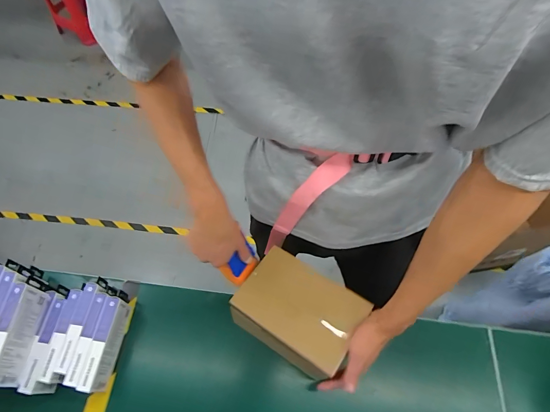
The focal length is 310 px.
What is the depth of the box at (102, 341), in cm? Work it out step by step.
Endpoints: (121, 299), (88, 394)
Physical size: about 20.1 cm
Size in the image = sqrt((121 - 88)^2 + (394 - 299)^2) = 101 px
Depth = focal length * physical size / size in the image = 310 * 20.1 / 101 = 61.7 cm
